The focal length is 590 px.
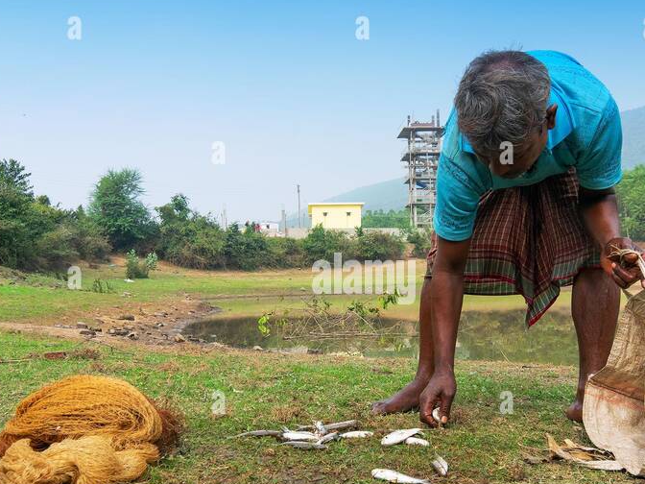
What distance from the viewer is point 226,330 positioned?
42.6ft

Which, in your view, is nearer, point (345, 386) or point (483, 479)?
point (483, 479)

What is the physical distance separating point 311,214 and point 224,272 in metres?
26.7

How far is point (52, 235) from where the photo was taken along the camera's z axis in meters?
26.7

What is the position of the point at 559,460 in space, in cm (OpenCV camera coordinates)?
(113, 104, 261)

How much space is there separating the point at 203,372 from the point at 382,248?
108 feet

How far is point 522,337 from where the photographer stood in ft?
33.5

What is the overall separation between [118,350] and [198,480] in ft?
16.8

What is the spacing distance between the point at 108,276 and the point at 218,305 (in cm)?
1000

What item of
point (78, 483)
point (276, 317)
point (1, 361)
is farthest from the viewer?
point (276, 317)

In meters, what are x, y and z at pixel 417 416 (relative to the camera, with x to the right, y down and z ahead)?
(0.58, 1.07, 3.46)

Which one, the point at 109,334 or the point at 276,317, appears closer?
the point at 109,334

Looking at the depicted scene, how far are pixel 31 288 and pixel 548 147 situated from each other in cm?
1616

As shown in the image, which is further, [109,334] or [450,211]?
[109,334]

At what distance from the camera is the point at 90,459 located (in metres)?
2.29

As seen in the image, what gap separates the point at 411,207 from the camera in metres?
60.5

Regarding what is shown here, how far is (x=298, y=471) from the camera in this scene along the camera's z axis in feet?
8.22

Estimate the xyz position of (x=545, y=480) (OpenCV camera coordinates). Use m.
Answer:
(0.96, 1.02, 2.33)

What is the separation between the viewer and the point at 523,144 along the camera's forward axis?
2.72 m

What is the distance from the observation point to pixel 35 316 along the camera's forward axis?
35.1 feet

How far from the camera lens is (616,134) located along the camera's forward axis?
10.7ft

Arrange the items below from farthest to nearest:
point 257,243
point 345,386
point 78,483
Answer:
1. point 257,243
2. point 345,386
3. point 78,483

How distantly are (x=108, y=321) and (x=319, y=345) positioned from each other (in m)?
4.32
